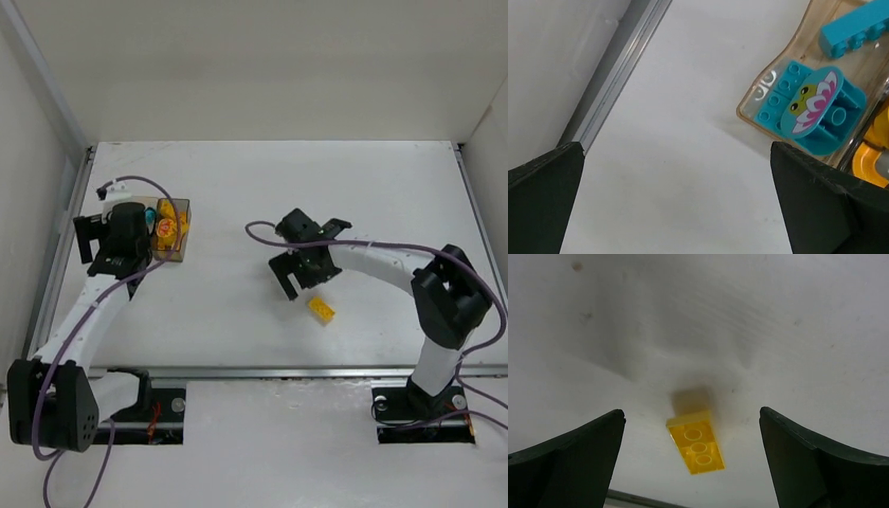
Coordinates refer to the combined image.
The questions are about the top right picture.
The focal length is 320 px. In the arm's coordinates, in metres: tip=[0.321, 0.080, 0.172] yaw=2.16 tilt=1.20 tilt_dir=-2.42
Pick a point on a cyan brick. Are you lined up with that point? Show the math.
Cyan brick: at (863, 20)
Where the gripper would land if lowered straight down: (736, 176)
Offset right in the image ~ 0.116 m
Offset up in the image ~ 0.115 m
Image right, in the arm's axes = (cos(yaw), sin(yaw)) = (cos(2.16), sin(2.16)) = (-0.556, 0.831)
Image up, in the arm's axes = (-sin(yaw), cos(yaw)) = (-0.831, -0.556)
Move = offset right * image right + offset up * image up = 0.116 * (-0.556, 0.831) + 0.115 * (-0.831, -0.556) = (-0.160, 0.032) m
Goal = tip + move = (0.321, 0.080) + (-0.160, 0.032) = (0.161, 0.112) m
Distance to move = sqrt((-0.160)**2 + 0.032**2) = 0.163 m
Lined up (within 0.02 m)? 0.163 >= 0.02, so no
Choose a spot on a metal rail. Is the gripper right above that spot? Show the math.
Metal rail: at (636, 49)
Where the gripper would land if lowered straight down: (736, 176)
Offset right in the image ~ -0.112 m
Offset up in the image ~ 0.152 m
Image right, in the arm's axes = (cos(yaw), sin(yaw)) = (cos(2.16), sin(2.16)) = (-0.556, 0.831)
Image up, in the arm's axes = (-sin(yaw), cos(yaw)) = (-0.831, -0.556)
Move = offset right * image right + offset up * image up = -0.112 * (-0.556, 0.831) + 0.152 * (-0.831, -0.556) = (-0.064, -0.178) m
Goal = tip + move = (0.321, 0.080) + (-0.064, -0.178) = (0.257, -0.098) m
Distance to move = sqrt((-0.064)**2 + (-0.178)**2) = 0.189 m
Lined up (within 0.02 m)? 0.189 >= 0.02, so no
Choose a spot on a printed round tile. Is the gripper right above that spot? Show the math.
Printed round tile: at (814, 108)
Where the gripper would land if lowered straight down: (736, 176)
Offset right in the image ~ 0.070 m
Offset up in the image ~ 0.041 m
Image right, in the arm's axes = (cos(yaw), sin(yaw)) = (cos(2.16), sin(2.16)) = (-0.556, 0.831)
Image up, in the arm's axes = (-sin(yaw), cos(yaw)) = (-0.831, -0.556)
Move = offset right * image right + offset up * image up = 0.070 * (-0.556, 0.831) + 0.041 * (-0.831, -0.556) = (-0.073, 0.035) m
Goal = tip + move = (0.321, 0.080) + (-0.073, 0.035) = (0.248, 0.115) m
Distance to move = sqrt((-0.073)**2 + 0.035**2) = 0.081 m
Lined up (within 0.02 m)? 0.081 >= 0.02, so no
